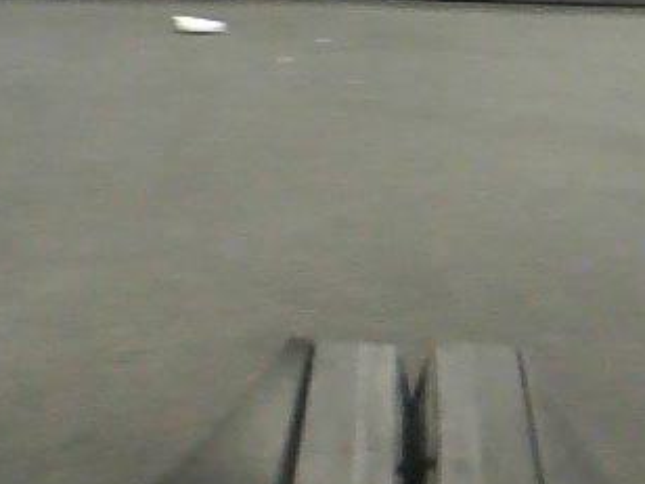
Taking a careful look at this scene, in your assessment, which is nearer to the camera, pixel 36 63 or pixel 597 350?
pixel 597 350

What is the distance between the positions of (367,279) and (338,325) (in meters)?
0.043

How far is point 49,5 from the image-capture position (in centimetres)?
90.7

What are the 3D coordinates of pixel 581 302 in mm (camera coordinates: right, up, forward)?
(113, -27, 446)

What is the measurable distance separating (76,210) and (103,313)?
0.356 ft

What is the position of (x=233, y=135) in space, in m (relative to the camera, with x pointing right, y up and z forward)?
(-0.054, 0.065, 0.629)

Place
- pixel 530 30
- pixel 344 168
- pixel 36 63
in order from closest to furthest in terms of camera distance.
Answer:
1. pixel 344 168
2. pixel 36 63
3. pixel 530 30

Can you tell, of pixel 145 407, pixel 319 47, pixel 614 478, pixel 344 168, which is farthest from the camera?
pixel 319 47

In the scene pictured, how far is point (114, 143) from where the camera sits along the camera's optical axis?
23.98 inches

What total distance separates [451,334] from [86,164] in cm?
25.6

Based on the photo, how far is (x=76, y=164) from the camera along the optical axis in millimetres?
580

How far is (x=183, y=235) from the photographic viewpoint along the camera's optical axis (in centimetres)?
49.8

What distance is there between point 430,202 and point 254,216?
0.094 m

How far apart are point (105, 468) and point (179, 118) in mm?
349

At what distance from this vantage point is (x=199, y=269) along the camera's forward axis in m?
0.466

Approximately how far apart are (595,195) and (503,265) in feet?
0.361

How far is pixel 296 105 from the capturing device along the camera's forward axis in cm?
68.3

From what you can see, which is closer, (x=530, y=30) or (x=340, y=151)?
(x=340, y=151)

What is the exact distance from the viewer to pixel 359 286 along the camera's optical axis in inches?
17.89

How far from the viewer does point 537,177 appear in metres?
0.583

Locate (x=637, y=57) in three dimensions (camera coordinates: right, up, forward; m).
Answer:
(0.255, 0.150, 0.820)

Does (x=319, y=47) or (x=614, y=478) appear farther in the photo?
(x=319, y=47)

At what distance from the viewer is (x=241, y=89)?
71.4cm
